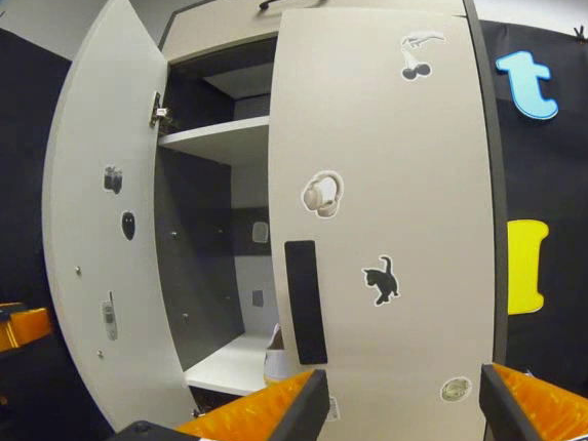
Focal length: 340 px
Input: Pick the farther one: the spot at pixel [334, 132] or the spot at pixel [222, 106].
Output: the spot at pixel [222, 106]
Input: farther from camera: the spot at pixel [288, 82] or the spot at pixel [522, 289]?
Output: the spot at pixel [522, 289]
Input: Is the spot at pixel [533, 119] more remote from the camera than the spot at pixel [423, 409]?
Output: yes
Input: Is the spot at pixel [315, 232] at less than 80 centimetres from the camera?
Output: yes
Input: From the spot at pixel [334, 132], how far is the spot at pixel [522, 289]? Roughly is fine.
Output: about 83 centimetres
